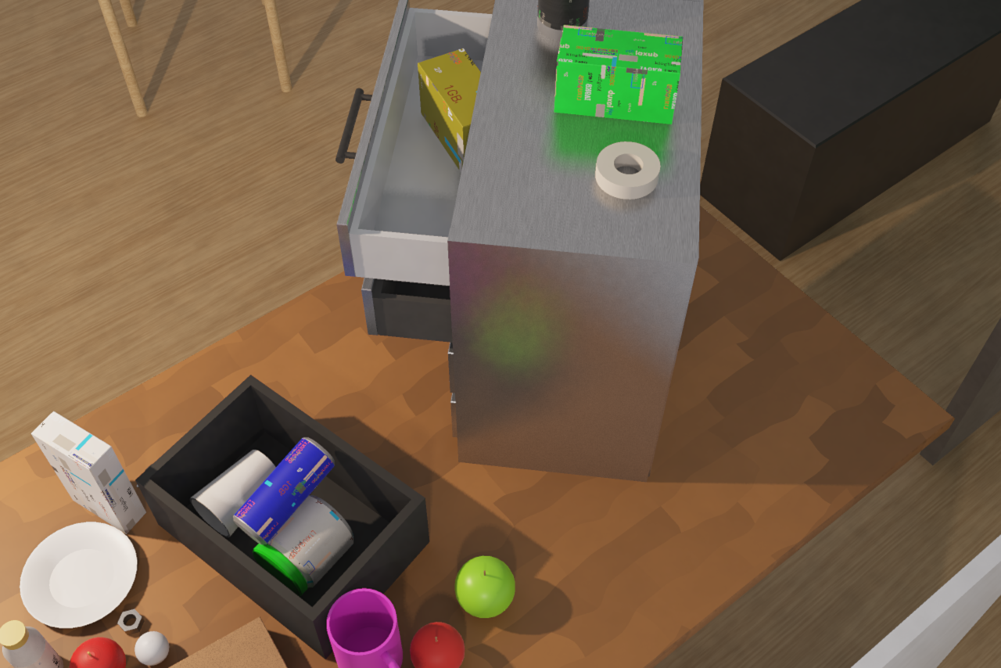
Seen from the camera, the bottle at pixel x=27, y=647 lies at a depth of 1.28 meters.
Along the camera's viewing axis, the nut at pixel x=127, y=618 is 1.40 meters out.
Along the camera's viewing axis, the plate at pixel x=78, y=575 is 1.44 meters out.
